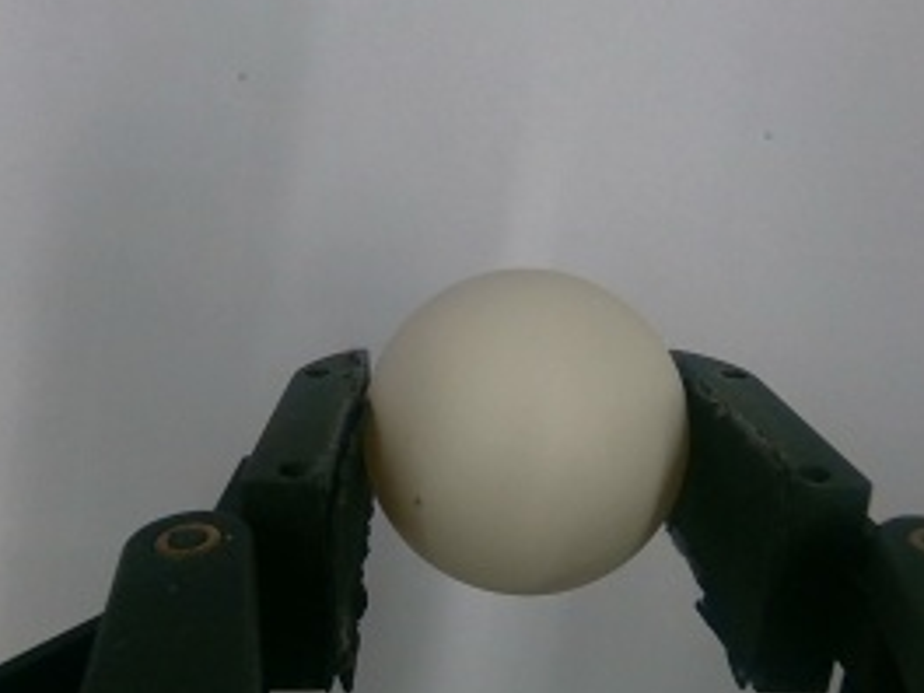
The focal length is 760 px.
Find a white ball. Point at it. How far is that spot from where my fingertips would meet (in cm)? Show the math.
Where the fingertips would meet: pixel (516, 414), depth ~ 11.4 cm
White ball: pixel (526, 442), depth ~ 7.4 cm
Forward = object depth - fingertip depth = 7.4 - 11.4 = -4.0 cm
Right of the fingertips ~ -0.2 cm
Down from the fingertips ~ 0.0 cm
Straight-line distance = sqrt(forward**2 + right**2 + down**2) = sqrt((-4.0)**2 + (-0.2)**2 + 0.0**2) = 4.0 cm
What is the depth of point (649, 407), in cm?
7.9
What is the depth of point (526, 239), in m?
0.186
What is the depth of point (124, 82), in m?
0.187
